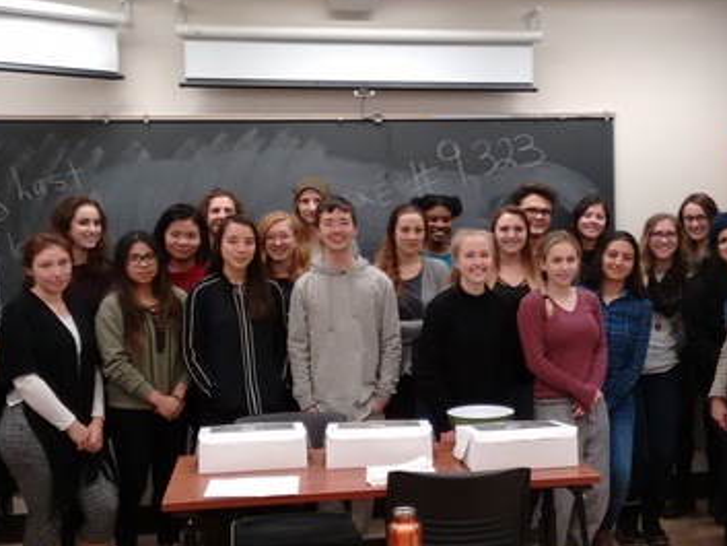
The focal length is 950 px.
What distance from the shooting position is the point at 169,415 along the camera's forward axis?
13.0 feet

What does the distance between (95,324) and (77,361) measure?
318 millimetres

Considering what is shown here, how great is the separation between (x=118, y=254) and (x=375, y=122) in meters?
1.69

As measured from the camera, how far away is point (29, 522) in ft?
12.0

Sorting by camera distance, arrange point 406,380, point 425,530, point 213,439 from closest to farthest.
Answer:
point 425,530 < point 213,439 < point 406,380

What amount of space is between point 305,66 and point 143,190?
3.47ft

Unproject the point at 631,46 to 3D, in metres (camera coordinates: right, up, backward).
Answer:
(1.51, 1.28, -5.26)

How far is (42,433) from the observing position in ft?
11.8

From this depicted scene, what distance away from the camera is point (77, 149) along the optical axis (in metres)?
4.95

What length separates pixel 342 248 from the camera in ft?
12.3

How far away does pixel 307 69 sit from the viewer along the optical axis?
16.1 feet

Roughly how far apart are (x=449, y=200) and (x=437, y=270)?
0.47 meters

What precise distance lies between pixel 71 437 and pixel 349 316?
1.14 meters

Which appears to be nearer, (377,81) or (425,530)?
(425,530)

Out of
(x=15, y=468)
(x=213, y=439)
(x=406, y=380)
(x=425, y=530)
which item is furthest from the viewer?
(x=406, y=380)

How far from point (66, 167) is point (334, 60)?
148 cm

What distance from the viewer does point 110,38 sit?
4888 millimetres

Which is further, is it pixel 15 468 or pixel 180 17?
pixel 180 17

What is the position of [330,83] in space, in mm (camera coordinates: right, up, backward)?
(-169, 982, -4933)

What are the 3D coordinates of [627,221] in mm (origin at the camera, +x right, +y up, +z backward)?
(1482, 290, -5255)

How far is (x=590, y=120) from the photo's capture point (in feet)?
17.0

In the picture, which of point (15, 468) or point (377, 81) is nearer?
point (15, 468)

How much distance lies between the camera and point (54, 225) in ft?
13.4
